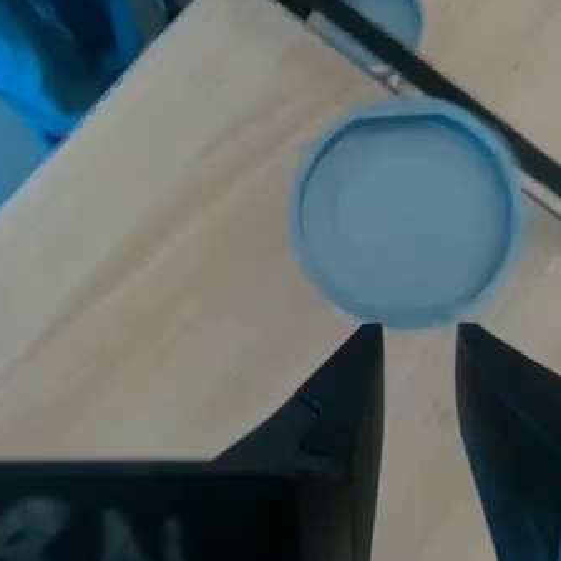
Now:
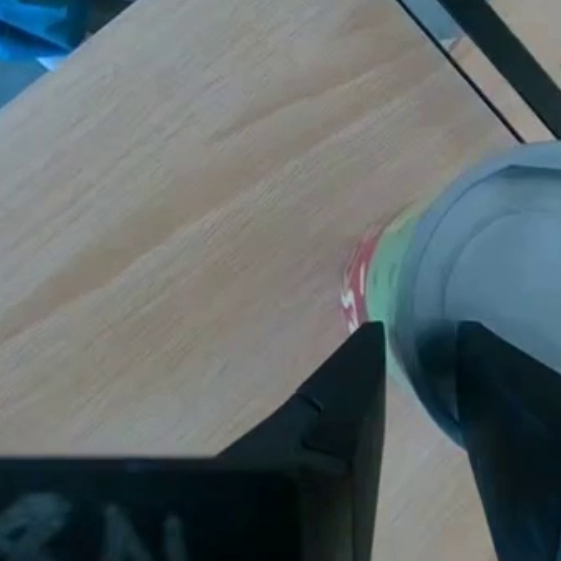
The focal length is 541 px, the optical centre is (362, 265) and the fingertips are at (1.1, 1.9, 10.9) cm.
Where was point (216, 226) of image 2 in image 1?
[210, 222]
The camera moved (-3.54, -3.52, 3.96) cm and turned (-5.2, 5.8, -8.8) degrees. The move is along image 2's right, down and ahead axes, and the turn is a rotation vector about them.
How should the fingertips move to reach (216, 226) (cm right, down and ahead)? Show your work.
Match in image 1: (210, 222)
Lens distortion: small
Without the rotation = (210, 222) rotated by (5.2, -5.8, 8.8) degrees = (159, 142)
Parallax in y = 142 - 226 = -84 px
Pixels from centre = 142 - 265 = -123 px
Depth = (focal length × move down - pixels from centre × move ahead) / parallax = (541 × (-3.52) - (-123) × 3.96) / (-84) = (-1904.32 - (-487.08)) / (-84) = -1417.24 / (-84) = 16.9 cm
Right of the camera = (x - centre x) × depth / focal length = (216 - 362) × 16.9 / 541 = -4.6 cm
Down from the camera = (y - centre y) × depth / focal length = (226 - 265) × 16.9 / 541 = -1.2 cm
From the fingertips = (right, down, depth) - fingertips = (-4.6, -1.2, 16.9) - (1.1, 1.9, 10.9) = (-5.7, -3.1, 6.0) cm
Between the fingers? no
